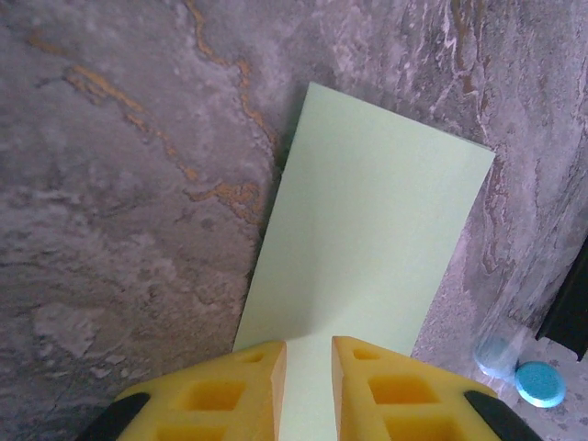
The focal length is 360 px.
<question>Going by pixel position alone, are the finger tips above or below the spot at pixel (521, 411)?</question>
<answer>above</answer>
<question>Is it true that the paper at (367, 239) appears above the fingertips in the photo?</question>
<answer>yes</answer>
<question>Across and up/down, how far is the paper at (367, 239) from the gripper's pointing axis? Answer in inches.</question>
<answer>0.6 inches right, then 1.1 inches up</answer>
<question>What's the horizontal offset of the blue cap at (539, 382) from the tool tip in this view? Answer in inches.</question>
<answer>9.6 inches right</answer>
